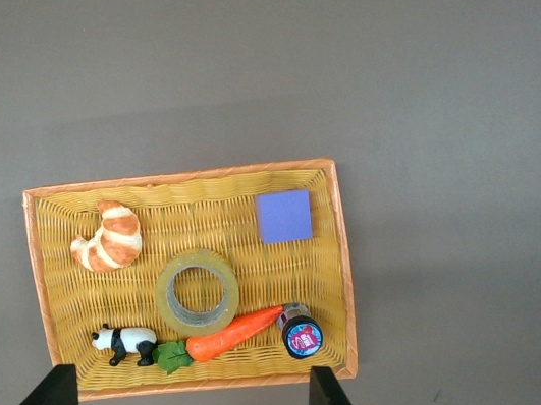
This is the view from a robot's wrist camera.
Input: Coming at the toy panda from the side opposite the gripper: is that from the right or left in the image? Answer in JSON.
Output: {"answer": "left"}
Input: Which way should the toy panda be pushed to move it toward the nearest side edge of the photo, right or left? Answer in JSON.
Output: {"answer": "left"}
